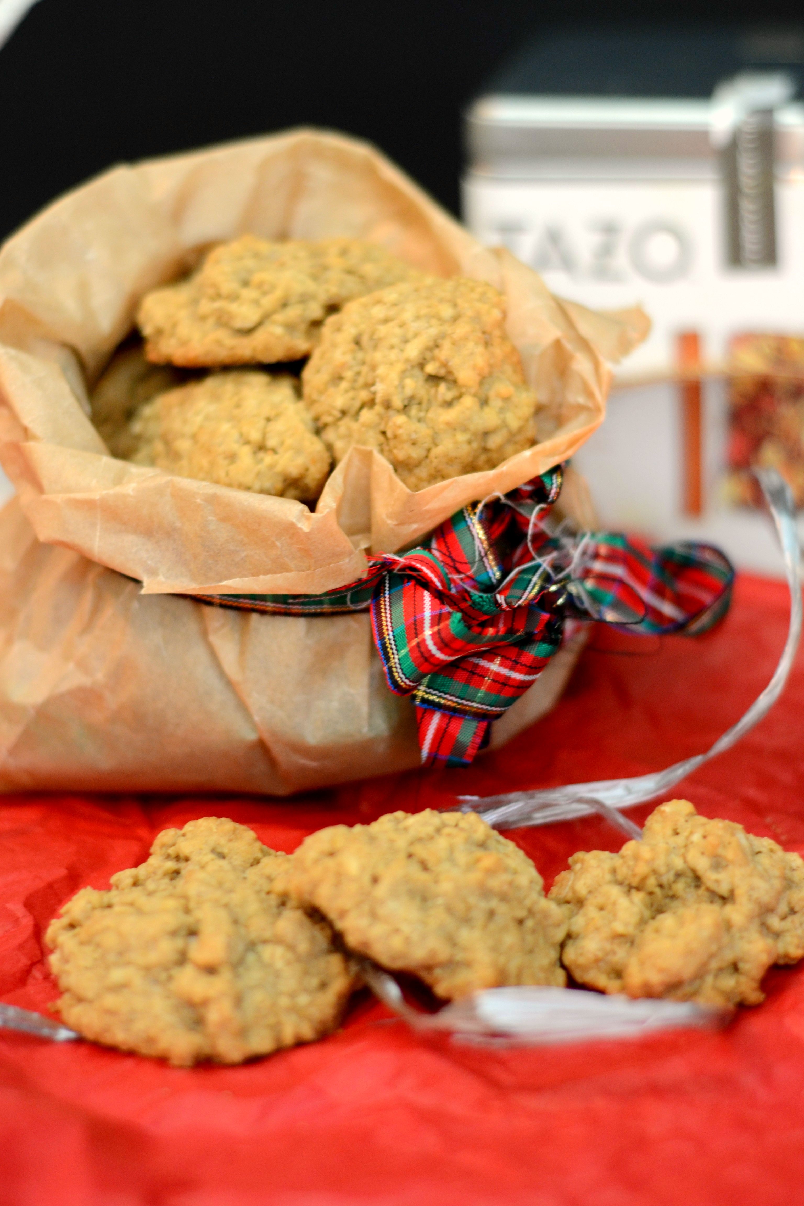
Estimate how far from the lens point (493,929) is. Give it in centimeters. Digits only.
34.4
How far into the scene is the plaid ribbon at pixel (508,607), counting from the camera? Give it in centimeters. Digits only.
39.6
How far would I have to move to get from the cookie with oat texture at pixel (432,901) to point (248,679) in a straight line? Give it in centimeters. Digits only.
9.1
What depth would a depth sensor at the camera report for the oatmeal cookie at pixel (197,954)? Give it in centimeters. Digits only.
34.0
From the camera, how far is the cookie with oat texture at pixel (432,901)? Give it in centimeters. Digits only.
34.3
